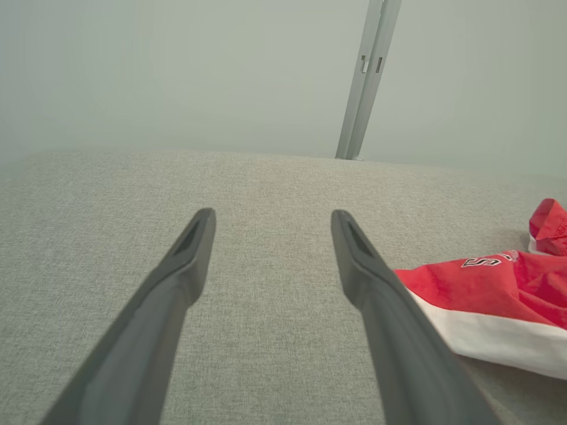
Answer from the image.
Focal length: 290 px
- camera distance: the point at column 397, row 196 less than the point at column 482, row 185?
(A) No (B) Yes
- B
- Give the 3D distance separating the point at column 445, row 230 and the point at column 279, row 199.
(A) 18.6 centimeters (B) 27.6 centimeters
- A
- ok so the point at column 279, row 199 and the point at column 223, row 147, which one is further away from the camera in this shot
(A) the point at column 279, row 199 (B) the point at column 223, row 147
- B
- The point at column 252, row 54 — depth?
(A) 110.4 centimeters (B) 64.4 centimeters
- B
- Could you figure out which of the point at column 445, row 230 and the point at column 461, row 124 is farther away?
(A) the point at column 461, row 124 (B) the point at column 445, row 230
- A
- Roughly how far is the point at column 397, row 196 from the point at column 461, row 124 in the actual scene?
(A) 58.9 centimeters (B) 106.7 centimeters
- A
